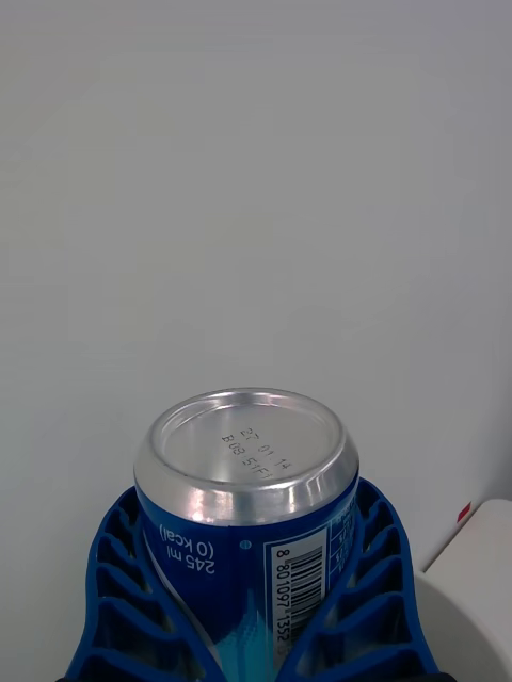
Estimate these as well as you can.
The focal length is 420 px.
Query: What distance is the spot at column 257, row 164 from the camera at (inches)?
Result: around 10.6 inches
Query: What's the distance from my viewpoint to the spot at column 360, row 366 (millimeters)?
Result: around 386 millimeters
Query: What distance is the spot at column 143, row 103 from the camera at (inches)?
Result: around 8.4 inches
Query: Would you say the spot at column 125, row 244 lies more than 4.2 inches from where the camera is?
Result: yes
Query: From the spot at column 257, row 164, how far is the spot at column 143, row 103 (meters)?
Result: around 0.080 meters
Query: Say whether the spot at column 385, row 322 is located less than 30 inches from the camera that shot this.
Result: yes
